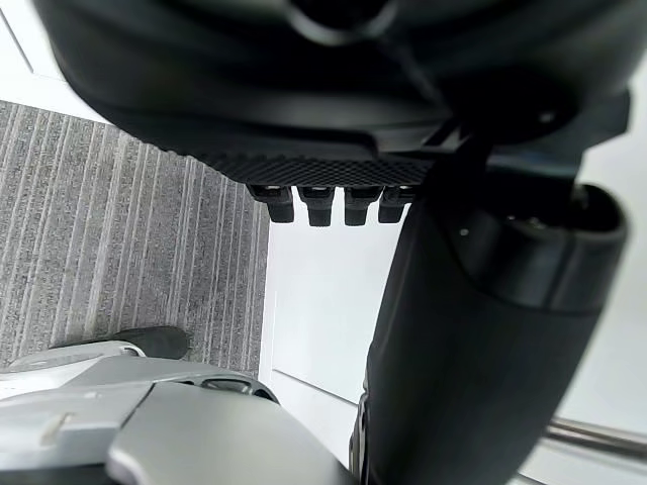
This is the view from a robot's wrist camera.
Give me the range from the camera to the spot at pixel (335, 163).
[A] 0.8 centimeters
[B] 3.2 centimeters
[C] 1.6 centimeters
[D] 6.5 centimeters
D
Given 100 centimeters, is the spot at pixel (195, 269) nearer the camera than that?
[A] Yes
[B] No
A
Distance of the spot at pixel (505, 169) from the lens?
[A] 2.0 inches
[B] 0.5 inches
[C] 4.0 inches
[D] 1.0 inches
A
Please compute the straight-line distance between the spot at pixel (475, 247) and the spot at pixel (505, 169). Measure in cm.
1.4 centimeters
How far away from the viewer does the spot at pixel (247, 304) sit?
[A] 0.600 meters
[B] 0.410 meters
A
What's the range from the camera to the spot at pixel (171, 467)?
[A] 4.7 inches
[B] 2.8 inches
B
